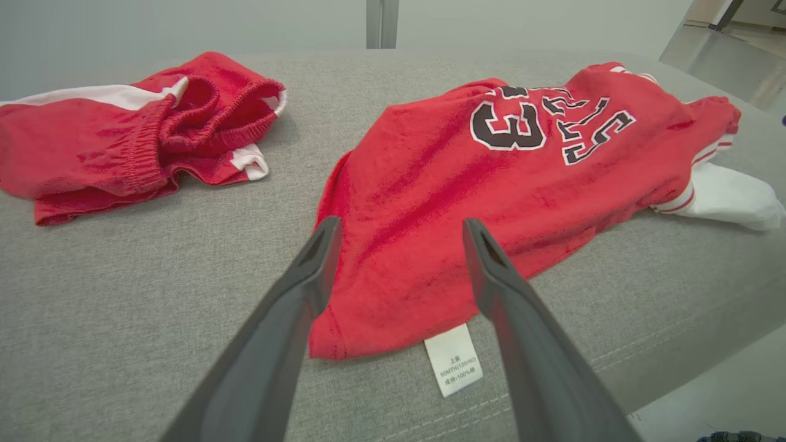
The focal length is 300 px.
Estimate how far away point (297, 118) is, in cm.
27.7
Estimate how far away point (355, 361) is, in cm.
16.0
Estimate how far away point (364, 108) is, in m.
0.298
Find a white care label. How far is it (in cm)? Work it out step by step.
Position in the image: (453, 358)
Edge pixels: (432, 368), (476, 353)
Size in the image = sqrt((476 - 432)^2 + (368 - 353)^2) = 46 px
Physical size: about 2.6 cm
Distance from the camera = focal length * physical size / size in the image = 300 * 2.6 / 46 = 17.0 cm
